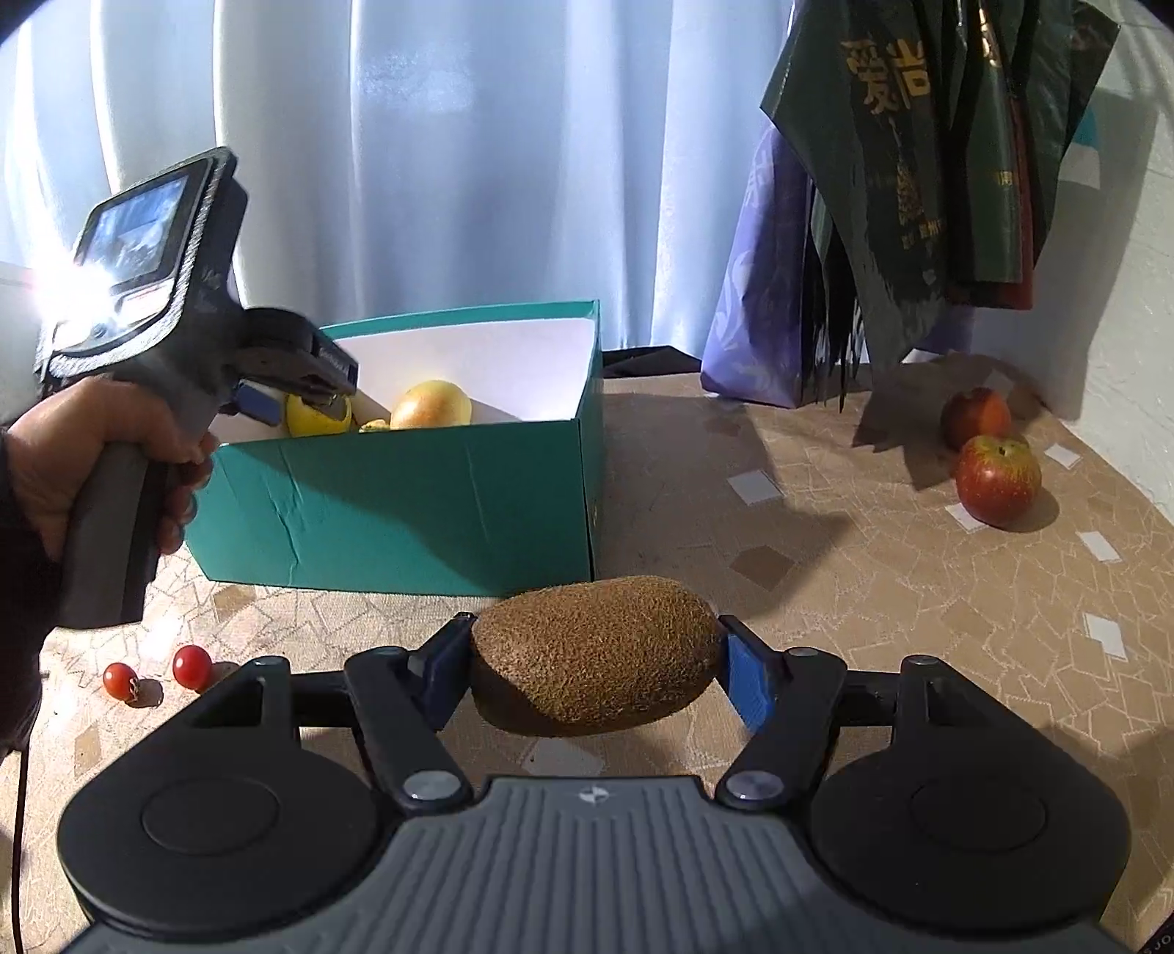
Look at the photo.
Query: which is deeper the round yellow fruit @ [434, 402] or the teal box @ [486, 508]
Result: the round yellow fruit
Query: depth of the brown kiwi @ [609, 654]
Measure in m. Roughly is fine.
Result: about 0.11 meters
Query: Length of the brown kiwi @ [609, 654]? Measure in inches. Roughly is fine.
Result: about 2 inches
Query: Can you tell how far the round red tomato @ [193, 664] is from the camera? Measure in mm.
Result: about 238 millimeters
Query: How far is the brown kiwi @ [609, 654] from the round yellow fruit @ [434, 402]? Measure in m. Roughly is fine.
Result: about 0.34 meters
